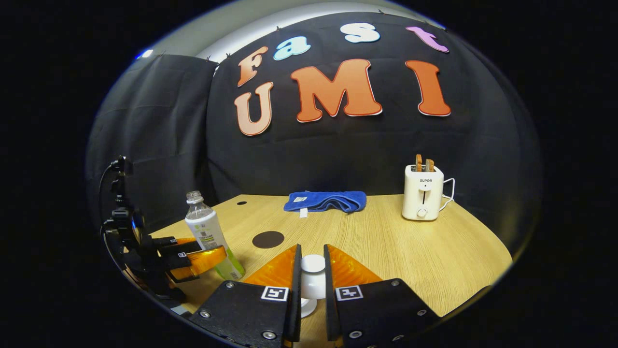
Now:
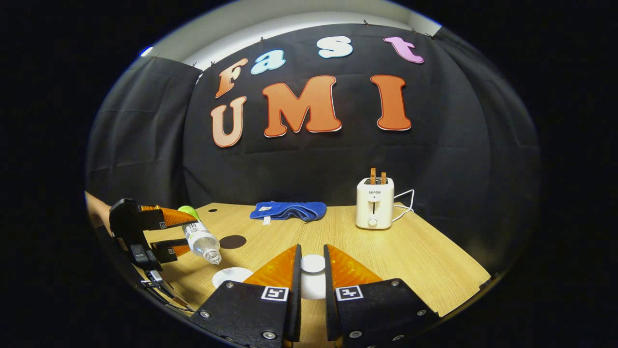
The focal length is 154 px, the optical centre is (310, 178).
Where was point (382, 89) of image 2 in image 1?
[418, 74]
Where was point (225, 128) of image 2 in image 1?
[251, 116]
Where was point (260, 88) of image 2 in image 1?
[288, 73]
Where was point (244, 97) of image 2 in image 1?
[270, 83]
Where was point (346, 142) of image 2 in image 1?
[387, 127]
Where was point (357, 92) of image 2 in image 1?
[393, 76]
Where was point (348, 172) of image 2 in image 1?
[390, 159]
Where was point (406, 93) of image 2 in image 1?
[441, 79]
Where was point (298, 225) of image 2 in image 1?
[339, 218]
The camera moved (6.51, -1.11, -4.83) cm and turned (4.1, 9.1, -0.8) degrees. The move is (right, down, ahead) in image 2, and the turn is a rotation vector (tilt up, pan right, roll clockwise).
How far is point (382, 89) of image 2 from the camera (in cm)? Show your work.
Match in image 1: (418, 74)
Lens distortion: too large to triangulate
Depth by eye ≈ 49.5 cm
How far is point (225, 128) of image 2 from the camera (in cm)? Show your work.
Match in image 1: (251, 116)
Lens distortion: too large to triangulate
Depth by eye ≈ 77.0 cm
